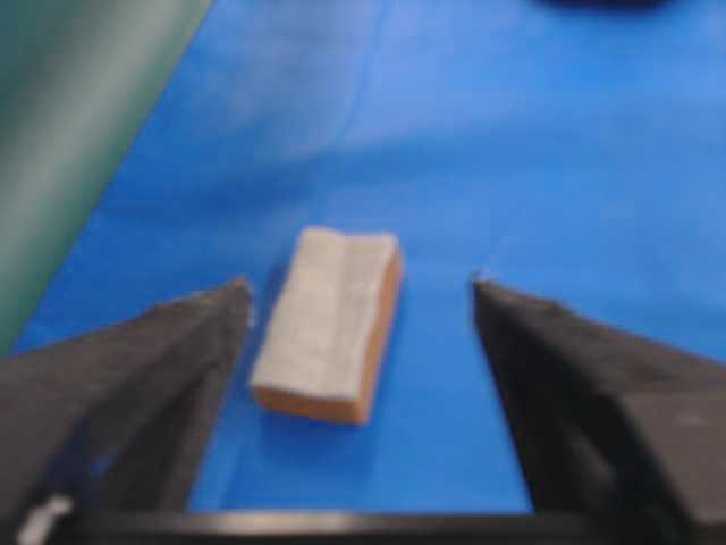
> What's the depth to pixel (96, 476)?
It's about 9.4 centimetres away.
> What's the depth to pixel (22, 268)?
It's about 40.2 centimetres away.
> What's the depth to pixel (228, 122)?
It's about 50.5 centimetres away.
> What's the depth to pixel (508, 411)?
It's about 14.0 centimetres away.
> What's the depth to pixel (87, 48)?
It's about 48.3 centimetres away.
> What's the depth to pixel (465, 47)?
It's about 52.0 centimetres away.
